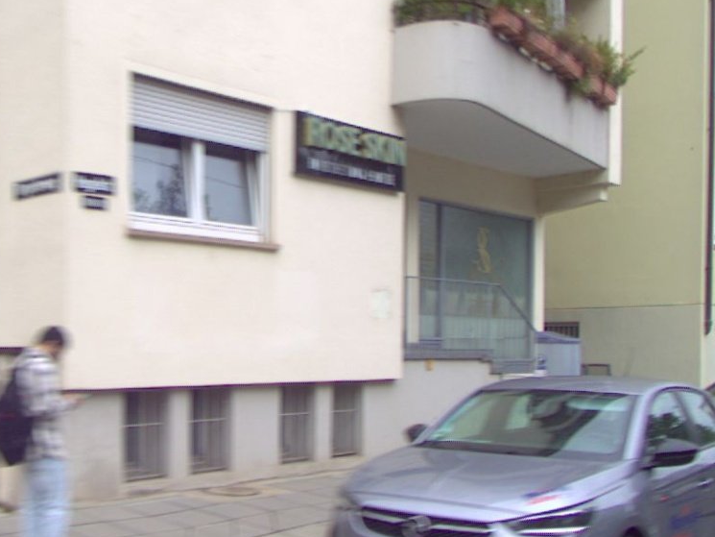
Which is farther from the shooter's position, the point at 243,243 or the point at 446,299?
the point at 446,299

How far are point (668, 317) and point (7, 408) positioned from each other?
56.6ft

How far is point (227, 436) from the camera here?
10026 mm

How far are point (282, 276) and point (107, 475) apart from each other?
10.0 feet

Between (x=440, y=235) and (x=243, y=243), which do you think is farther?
(x=440, y=235)

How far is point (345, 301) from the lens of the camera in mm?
11460

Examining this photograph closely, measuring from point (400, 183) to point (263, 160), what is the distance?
7.35 ft

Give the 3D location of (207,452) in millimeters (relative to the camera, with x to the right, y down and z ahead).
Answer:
(-1547, 1854, 9850)

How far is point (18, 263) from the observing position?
8743mm

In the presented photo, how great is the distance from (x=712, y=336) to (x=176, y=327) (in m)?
14.2

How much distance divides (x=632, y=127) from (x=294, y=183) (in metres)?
12.6

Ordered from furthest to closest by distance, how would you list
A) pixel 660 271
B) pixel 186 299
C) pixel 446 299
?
pixel 660 271 > pixel 446 299 > pixel 186 299

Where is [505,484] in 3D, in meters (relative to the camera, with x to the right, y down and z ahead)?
(0.79, 1.15, 5.48)

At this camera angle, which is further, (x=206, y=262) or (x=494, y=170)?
(x=494, y=170)

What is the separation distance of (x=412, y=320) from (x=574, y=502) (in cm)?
945

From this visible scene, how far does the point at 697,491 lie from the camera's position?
6.37 meters

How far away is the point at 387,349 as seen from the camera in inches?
474

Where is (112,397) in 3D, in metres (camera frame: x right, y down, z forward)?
(-2.27, 1.15, 8.69)

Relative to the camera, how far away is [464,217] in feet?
53.1

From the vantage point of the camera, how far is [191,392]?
9.92m

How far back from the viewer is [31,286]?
28.1ft

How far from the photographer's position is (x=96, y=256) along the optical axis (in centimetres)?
850

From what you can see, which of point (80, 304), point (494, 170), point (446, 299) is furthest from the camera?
point (494, 170)
